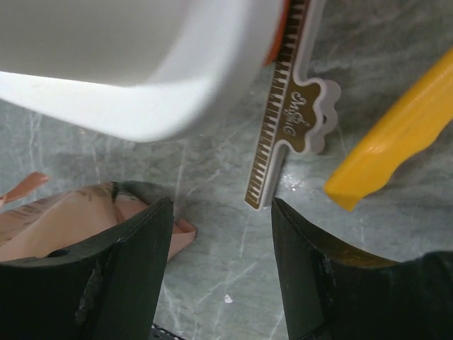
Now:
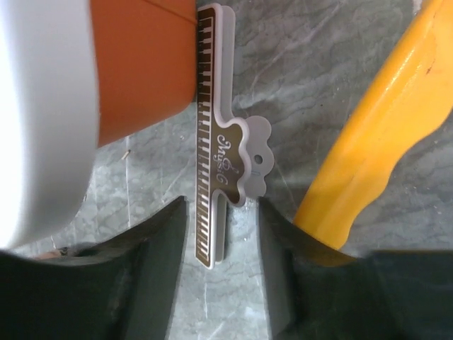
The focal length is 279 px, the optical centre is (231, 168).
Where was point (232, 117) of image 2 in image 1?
[308, 78]
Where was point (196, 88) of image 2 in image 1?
[279, 48]
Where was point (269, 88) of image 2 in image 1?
[345, 57]
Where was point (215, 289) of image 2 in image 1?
[255, 232]
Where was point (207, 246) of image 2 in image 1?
[259, 190]
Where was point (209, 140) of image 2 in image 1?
[282, 96]
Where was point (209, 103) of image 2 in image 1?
[289, 63]
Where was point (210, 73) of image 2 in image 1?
[296, 36]
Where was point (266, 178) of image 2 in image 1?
[326, 137]
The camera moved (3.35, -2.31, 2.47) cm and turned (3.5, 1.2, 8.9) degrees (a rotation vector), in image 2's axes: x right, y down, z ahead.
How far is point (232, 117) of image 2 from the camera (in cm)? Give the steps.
In image 1: (308, 78)
Lens distortion: small
Corrected for the turn = (308, 78) rotated by (-3.5, -1.2, -8.9) degrees = (287, 87)
Disparity in x = 287 - 232 = 55 px
Pixels from centre = 287 - 231 = 56 px
Depth = (focal length × move right - pixels from centre × move ahead) / disparity = (279 × 3.35 - 56 × 2.47) / 55 = (934.65 - 138.32) / 55 = 796.33 / 55 = 14.5 cm
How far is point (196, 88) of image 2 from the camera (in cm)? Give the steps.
In image 1: (279, 48)
Lens distortion: small
Corrected for the turn = (279, 48) rotated by (-3.5, -1.2, -8.9) degrees = (255, 63)
Disparity in x = 255 - 196 = 59 px
Pixels from centre = 255 - 231 = 24 px
Depth = (focal length × move right - pixels from centre × move ahead) / disparity = (279 × 3.35 - 24 × 2.47) / 59 = (934.65 - 59.28) / 59 = 875.37 / 59 = 14.8 cm
